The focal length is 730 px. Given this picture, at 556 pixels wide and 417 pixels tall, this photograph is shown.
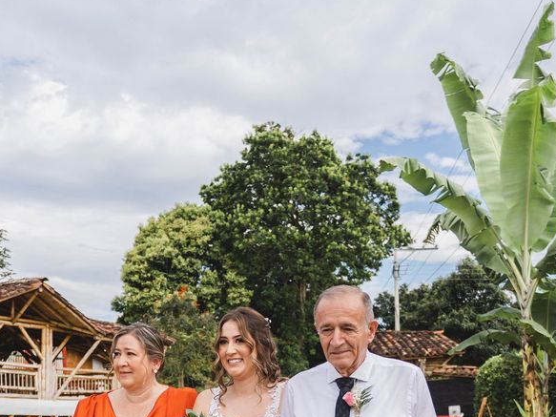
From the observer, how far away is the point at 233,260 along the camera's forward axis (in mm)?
29726

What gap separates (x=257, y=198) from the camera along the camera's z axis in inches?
1106

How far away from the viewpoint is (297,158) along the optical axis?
28174mm

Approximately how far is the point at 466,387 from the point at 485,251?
56.0 feet

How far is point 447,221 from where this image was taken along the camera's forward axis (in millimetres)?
10049

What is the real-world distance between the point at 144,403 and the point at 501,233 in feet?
18.0

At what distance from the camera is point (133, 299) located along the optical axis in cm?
3009

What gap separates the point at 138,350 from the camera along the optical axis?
459 centimetres

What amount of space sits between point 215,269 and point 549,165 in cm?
2305

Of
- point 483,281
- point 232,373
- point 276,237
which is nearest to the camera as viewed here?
point 232,373

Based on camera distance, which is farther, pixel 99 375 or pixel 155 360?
pixel 99 375

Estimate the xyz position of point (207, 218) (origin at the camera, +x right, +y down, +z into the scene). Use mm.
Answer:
(-2988, 444, 30840)

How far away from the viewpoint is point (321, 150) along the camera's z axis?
92.8ft

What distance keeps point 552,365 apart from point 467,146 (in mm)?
3327

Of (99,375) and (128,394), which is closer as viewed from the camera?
(128,394)

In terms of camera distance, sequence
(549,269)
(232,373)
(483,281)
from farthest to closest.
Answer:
1. (483,281)
2. (549,269)
3. (232,373)

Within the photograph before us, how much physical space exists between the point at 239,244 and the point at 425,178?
62.7 ft

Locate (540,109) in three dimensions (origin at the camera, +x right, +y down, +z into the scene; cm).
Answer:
(294, -111, 820)

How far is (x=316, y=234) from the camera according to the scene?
27466 mm

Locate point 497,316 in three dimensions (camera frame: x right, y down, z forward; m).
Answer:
(2.84, 1.40, 9.47)

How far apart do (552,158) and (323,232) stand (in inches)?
719

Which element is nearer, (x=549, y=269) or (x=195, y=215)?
(x=549, y=269)

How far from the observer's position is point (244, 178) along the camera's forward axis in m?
28.4
